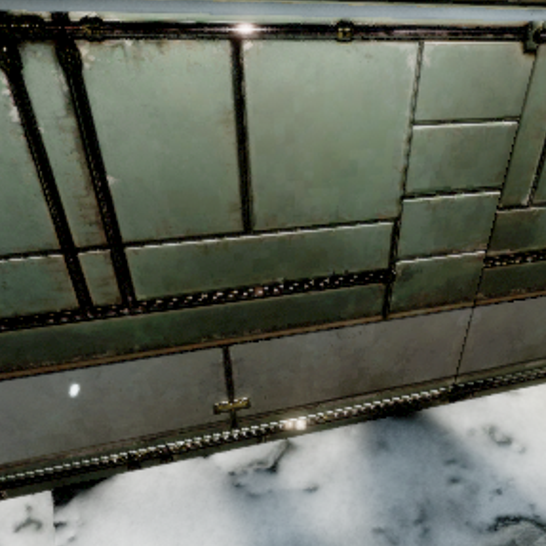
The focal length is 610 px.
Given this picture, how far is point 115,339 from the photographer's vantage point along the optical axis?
384 cm

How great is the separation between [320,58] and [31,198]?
153cm

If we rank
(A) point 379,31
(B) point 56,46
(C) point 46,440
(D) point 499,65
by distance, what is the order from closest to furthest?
1. (B) point 56,46
2. (A) point 379,31
3. (D) point 499,65
4. (C) point 46,440

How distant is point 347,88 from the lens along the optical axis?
3315 mm

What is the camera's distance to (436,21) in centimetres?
322

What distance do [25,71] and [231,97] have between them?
843 mm

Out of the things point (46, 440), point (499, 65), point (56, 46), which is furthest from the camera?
point (46, 440)

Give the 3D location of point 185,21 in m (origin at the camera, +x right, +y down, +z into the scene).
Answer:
(-0.33, -1.03, 3.03)

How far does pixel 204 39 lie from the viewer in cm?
308

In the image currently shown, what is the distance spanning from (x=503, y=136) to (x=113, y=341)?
260 centimetres

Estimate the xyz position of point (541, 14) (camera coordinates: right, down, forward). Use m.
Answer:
(1.47, -1.38, 3.44)

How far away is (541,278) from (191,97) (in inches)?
108

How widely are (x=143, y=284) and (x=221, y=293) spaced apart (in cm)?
44

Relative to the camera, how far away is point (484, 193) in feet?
12.6

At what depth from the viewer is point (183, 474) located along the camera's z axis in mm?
4466

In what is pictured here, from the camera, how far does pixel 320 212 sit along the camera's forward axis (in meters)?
3.67

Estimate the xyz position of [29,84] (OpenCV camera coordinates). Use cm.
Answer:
(-98, -74, 305)

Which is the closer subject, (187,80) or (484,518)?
(187,80)

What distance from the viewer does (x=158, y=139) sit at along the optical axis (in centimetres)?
327

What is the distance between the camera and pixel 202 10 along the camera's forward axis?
3.07m

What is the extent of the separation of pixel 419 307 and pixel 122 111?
2195mm

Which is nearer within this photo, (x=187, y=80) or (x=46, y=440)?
(x=187, y=80)

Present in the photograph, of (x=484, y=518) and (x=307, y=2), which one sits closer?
(x=307, y=2)
